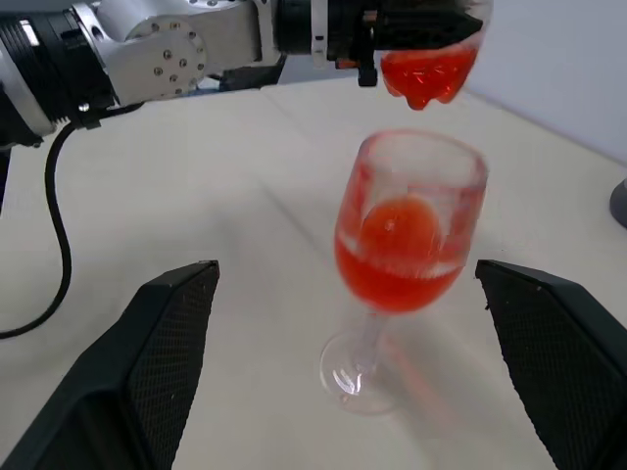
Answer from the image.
Question: Compute the depth of pixel (324, 371) in camera coordinates. Answer in cm.
Answer: 29.0 cm

Question: What's the depth to pixel (69, 86)? Answer in cm.
Answer: 21.7 cm

Question: Estimate how far from the lens pixel (202, 78) is. Answer in cm.
Answer: 25.3 cm

Question: Is the camera closer to pixel (329, 43) than to pixel (416, 265)?
Answer: no

Question: Please estimate how far pixel (552, 127) lies from pixel (69, 86). Answer in cm.
Answer: 67.8 cm

Question: Which is nearer to the camera, would you say: pixel (429, 292) or pixel (552, 127)?
Answer: pixel (429, 292)

